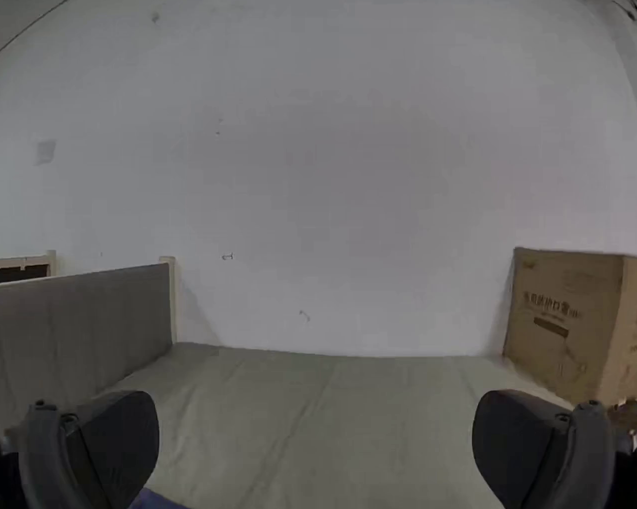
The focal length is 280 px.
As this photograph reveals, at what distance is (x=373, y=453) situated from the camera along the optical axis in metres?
0.519

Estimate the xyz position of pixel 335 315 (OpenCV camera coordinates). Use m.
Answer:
(0.068, 0.246, 1.128)

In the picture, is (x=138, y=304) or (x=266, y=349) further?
(x=266, y=349)

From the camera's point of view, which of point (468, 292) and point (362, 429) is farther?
point (468, 292)

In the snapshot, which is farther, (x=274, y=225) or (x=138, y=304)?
(x=274, y=225)

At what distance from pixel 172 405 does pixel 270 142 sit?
1.007m

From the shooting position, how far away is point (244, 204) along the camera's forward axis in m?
1.120

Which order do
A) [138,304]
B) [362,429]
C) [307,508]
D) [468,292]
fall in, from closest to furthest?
[307,508]
[362,429]
[138,304]
[468,292]

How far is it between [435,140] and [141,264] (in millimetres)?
1395

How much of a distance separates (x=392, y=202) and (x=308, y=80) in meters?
0.633

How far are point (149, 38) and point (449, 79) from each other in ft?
5.062

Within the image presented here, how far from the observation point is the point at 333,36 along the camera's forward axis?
3.435 ft

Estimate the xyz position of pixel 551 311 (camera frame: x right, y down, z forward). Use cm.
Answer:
(86.2, 20.7, 80.9)

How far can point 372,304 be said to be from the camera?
1.117 meters

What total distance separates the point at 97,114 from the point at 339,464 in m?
1.819

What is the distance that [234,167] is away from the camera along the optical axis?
1112 mm

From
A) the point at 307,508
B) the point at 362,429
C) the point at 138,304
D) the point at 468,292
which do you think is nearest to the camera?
the point at 307,508

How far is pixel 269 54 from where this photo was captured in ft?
3.509

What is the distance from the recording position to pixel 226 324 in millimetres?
1153

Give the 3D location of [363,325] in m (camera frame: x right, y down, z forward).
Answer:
(0.184, 0.289, 1.123)

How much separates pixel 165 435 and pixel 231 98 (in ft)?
4.109

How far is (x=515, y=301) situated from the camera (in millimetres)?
1060

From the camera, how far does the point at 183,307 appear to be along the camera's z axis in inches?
45.41
